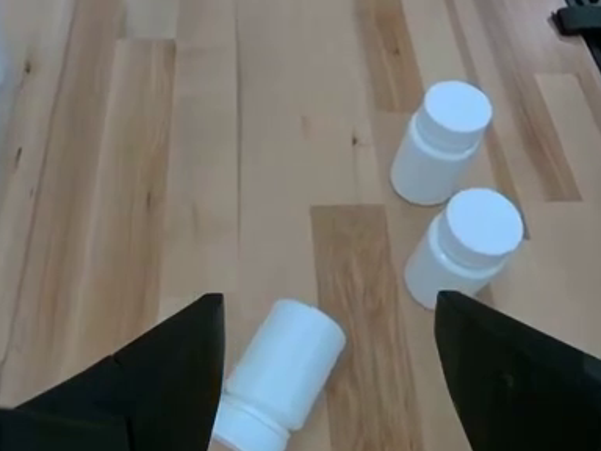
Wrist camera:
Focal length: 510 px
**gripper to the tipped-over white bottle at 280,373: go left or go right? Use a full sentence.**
Relative to my fingers, the tipped-over white bottle at 280,373 is on my left.

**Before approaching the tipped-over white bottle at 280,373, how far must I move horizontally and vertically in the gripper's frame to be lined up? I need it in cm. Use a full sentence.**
To line the gripper up with the tipped-over white bottle at 280,373 in its own frame, it should move 1.4cm left and 8.1cm down.

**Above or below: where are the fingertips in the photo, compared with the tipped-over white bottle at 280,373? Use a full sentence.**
The fingertips appear above the tipped-over white bottle at 280,373 in the photo.

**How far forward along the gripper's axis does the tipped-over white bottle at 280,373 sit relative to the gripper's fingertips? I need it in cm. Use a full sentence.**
The gripper's remaining advance to be level with the tipped-over white bottle at 280,373 is 9.1cm.

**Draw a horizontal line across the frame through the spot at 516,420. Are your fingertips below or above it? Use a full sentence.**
The fingertips appear above the spot at 516,420 in the frame.

